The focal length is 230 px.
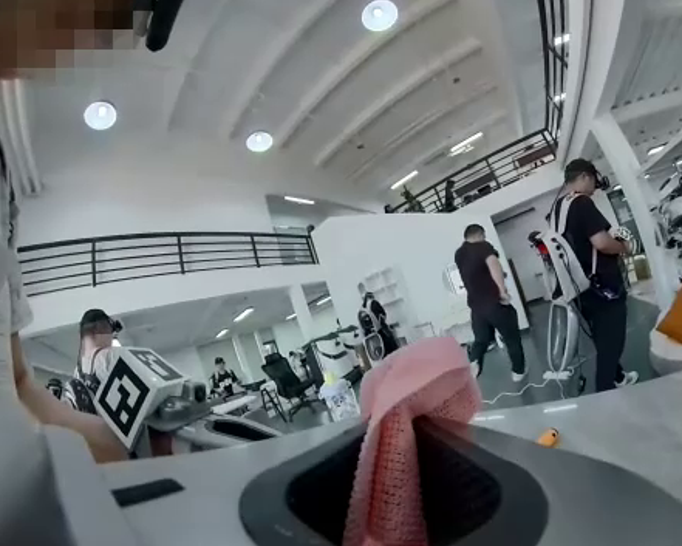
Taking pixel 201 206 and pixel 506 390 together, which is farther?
pixel 201 206

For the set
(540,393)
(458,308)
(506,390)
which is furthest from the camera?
(458,308)

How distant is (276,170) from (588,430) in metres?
7.178

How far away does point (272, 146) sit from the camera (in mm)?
6159

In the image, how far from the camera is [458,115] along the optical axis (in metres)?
5.720

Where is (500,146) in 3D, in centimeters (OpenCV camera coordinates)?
(488.1, -434.7, 606.5)

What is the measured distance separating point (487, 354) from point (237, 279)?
4.662 metres

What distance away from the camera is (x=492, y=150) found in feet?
20.452

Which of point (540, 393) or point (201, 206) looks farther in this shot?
point (201, 206)

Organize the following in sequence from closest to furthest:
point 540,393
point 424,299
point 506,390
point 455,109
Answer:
point 540,393
point 506,390
point 424,299
point 455,109

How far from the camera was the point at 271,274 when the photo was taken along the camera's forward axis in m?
5.099

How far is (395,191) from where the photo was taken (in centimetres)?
825.8

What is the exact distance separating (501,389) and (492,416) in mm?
1831

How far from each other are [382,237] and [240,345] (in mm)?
5148

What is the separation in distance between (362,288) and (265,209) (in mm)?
3147

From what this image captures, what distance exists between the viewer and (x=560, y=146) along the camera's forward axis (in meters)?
2.639

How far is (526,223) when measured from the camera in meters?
4.340

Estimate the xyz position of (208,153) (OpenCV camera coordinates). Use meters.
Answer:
(-3.206, -2.805, 5.205)

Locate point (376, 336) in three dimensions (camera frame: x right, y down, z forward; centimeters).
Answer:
(58.0, 107.1, 381.3)

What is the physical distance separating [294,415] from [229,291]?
8.416 ft

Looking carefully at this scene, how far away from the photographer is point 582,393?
3.213 ft

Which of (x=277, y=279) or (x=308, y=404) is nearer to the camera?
(x=308, y=404)

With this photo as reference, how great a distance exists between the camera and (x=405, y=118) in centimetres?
582.1
